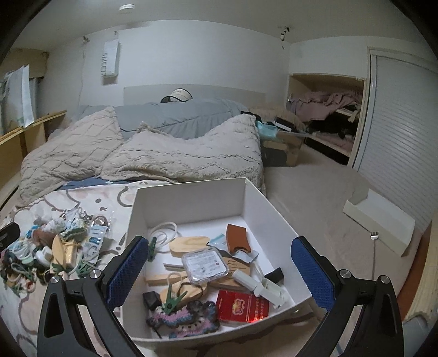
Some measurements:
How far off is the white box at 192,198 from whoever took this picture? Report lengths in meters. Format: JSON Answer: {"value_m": 0.392}
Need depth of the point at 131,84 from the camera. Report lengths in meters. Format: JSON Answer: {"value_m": 0.943}
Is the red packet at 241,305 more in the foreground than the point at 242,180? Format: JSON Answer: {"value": true}
